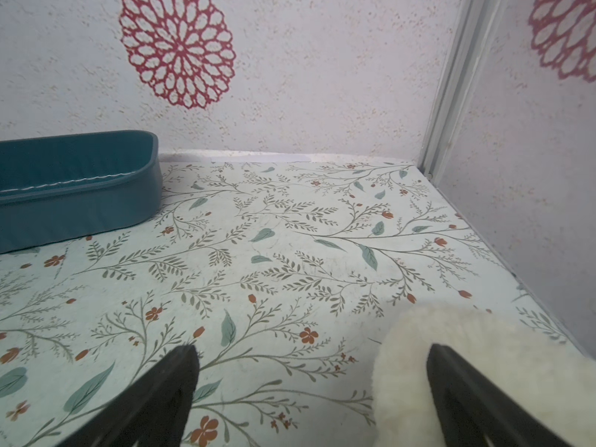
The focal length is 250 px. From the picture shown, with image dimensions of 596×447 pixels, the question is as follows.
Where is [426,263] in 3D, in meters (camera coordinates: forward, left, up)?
(0.281, -0.149, -0.043)

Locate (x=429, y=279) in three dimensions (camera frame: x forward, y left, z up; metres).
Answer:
(0.265, -0.143, -0.056)

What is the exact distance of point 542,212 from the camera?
28.9 centimetres

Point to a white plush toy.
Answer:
(500, 371)

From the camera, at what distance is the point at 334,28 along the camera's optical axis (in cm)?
40.7

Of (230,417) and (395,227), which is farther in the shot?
(395,227)

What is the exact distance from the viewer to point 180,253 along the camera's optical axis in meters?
0.293

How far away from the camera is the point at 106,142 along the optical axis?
39.3cm

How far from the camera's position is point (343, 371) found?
0.641ft

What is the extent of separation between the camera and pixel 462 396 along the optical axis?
0.078m

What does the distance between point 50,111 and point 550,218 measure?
30.36 inches

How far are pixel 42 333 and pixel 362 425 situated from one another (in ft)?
0.862

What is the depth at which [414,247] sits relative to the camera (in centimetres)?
30.1

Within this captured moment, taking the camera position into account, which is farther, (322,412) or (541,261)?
(541,261)

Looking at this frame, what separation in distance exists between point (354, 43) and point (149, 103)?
373 millimetres

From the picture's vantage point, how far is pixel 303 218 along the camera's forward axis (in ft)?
1.136

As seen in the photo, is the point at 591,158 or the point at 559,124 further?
the point at 559,124

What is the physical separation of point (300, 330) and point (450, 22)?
51.1 centimetres
